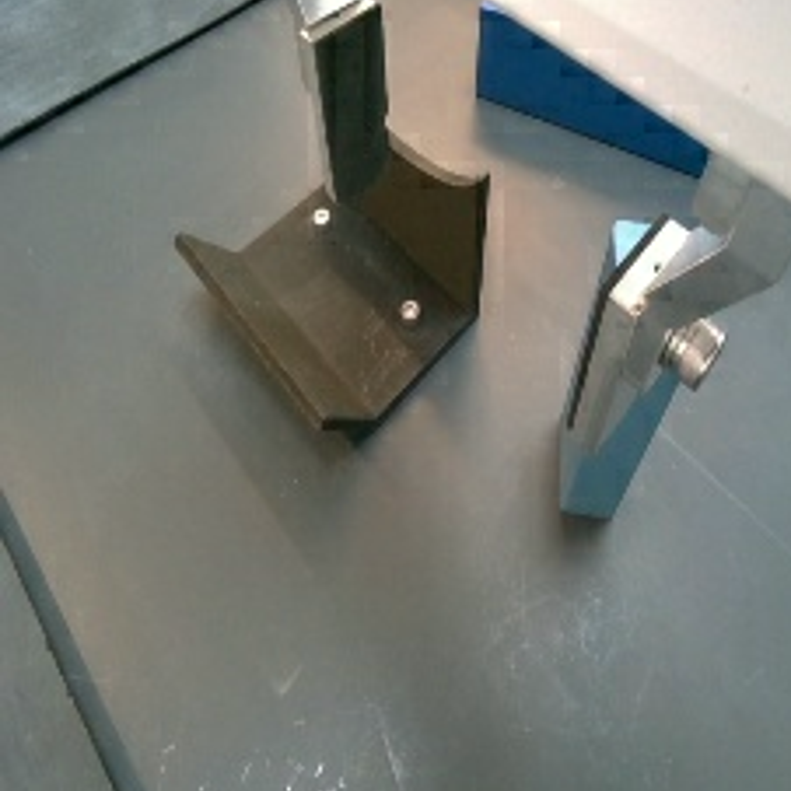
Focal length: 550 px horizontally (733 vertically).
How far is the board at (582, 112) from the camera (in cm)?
34.4
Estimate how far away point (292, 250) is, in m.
0.315
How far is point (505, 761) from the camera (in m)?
0.210
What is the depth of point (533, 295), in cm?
31.0
